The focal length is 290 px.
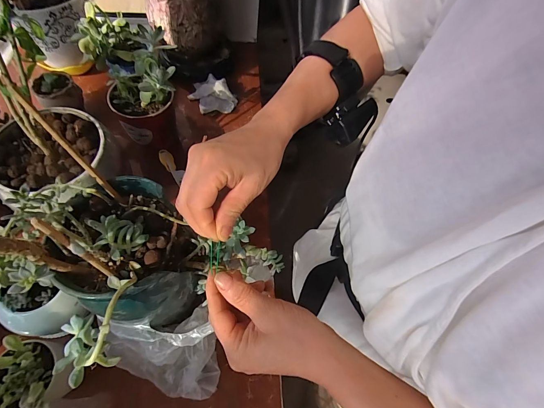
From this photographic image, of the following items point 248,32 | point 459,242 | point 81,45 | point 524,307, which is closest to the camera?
point 524,307

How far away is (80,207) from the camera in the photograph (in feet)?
1.020

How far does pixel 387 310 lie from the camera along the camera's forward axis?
0.238 metres

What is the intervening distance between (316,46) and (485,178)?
213 mm

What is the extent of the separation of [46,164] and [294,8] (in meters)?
1.092

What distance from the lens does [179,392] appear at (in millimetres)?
399

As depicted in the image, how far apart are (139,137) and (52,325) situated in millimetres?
361

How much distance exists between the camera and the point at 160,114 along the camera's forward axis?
539mm

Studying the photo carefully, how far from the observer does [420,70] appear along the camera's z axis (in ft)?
0.781

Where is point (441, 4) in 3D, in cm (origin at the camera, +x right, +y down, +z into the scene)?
(14.1, -16.7, 24.3)

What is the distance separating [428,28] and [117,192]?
364mm

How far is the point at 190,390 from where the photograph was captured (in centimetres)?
40.3

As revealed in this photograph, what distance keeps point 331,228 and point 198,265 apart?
18.1cm

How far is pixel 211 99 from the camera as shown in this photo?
722 mm

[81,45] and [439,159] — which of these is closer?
[439,159]

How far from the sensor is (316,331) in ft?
0.805

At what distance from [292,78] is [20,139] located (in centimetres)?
40.6

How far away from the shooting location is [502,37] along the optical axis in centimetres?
18.0

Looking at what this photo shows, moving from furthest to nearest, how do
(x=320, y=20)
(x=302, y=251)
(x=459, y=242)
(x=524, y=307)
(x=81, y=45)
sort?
1. (x=320, y=20)
2. (x=81, y=45)
3. (x=302, y=251)
4. (x=459, y=242)
5. (x=524, y=307)

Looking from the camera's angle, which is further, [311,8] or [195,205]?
[311,8]

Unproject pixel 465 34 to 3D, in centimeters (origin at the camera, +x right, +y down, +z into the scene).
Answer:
(13.3, -11.8, 20.4)

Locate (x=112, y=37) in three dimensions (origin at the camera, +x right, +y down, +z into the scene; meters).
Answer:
(-0.326, -0.338, 0.553)

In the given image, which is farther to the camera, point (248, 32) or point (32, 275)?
point (248, 32)
